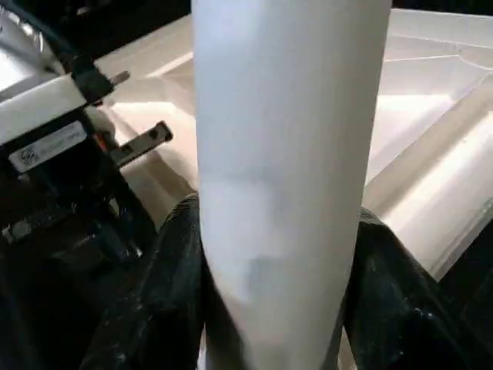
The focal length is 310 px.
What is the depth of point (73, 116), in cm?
15.9
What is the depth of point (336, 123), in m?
0.06
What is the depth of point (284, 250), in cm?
6.8
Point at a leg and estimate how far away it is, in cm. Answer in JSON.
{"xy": [290, 153], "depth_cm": 6.1}
